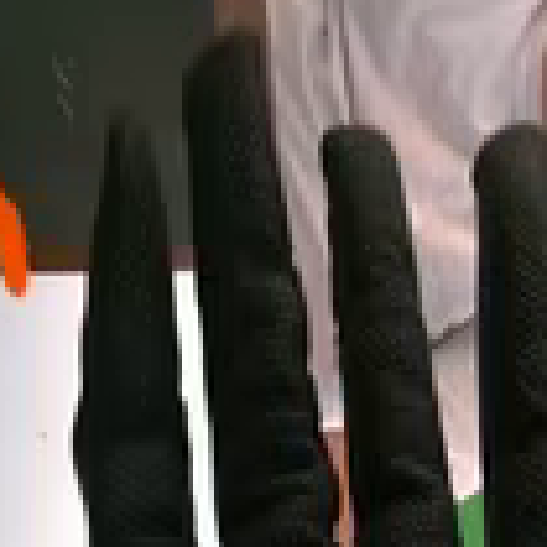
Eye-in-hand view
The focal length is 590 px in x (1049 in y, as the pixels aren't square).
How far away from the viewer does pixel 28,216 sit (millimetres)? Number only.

219

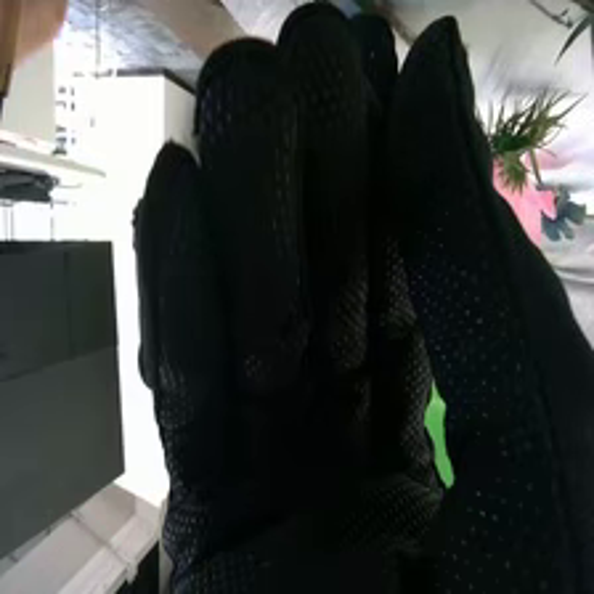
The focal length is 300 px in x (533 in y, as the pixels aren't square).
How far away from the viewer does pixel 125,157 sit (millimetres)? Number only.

2523

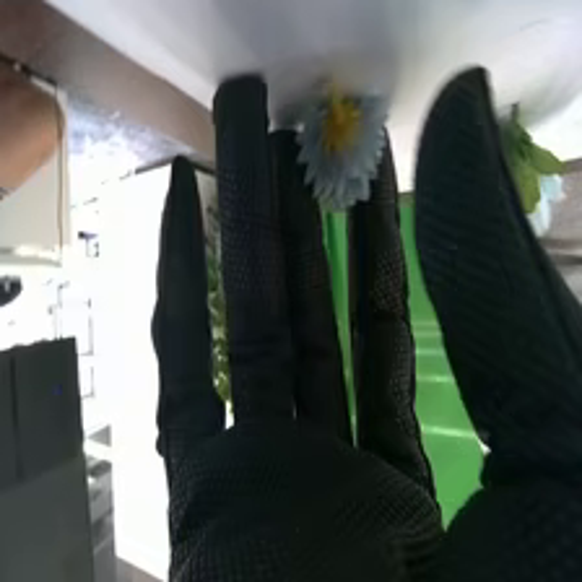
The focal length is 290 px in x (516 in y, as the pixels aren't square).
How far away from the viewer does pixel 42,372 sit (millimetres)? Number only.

609

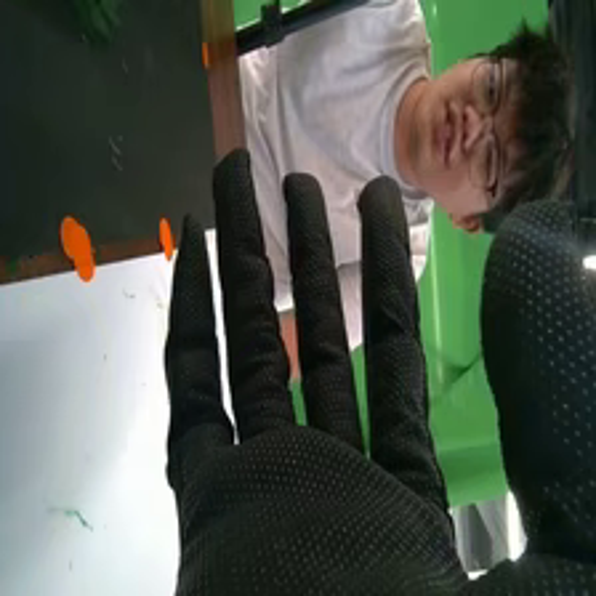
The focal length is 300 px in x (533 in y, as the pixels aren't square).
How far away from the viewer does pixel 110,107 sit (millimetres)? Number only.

200

